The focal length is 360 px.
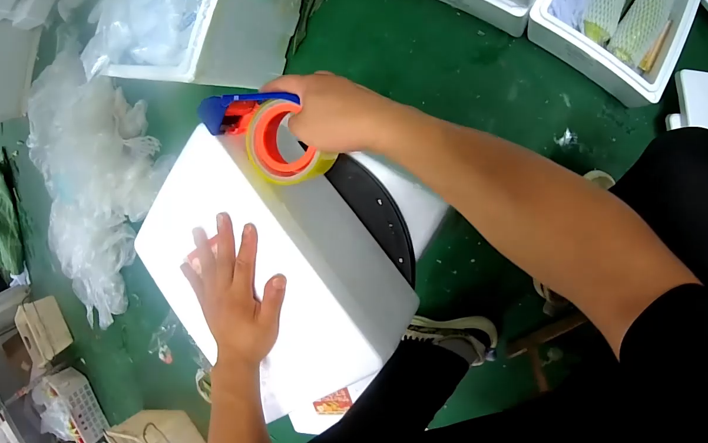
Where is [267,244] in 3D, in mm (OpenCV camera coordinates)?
(-93, 24, 385)

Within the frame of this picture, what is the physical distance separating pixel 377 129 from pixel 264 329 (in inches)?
9.62

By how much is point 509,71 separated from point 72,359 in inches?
112.47

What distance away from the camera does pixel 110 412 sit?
1916mm

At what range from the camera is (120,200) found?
104.0 cm

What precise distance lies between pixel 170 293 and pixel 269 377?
0.191 metres

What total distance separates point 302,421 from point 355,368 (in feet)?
2.426

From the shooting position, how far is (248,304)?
38.0 centimetres

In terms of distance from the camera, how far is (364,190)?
0.502m

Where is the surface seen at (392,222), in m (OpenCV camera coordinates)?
(0.053, 0.001, 0.503)

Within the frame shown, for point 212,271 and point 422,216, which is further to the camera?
point 422,216

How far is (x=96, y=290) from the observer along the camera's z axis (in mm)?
1220

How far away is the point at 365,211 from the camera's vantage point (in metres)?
0.503

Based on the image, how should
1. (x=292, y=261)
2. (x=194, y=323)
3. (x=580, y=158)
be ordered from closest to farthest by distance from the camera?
1. (x=292, y=261)
2. (x=194, y=323)
3. (x=580, y=158)

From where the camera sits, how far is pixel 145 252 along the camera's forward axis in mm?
477

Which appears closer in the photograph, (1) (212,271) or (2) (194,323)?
(1) (212,271)

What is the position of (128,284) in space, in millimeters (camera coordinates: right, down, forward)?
(-931, 226, 1271)

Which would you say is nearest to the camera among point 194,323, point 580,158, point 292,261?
point 292,261

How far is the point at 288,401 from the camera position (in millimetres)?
422

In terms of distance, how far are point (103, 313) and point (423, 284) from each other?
1.294m

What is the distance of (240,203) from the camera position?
15.16 inches

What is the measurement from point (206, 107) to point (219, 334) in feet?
0.851
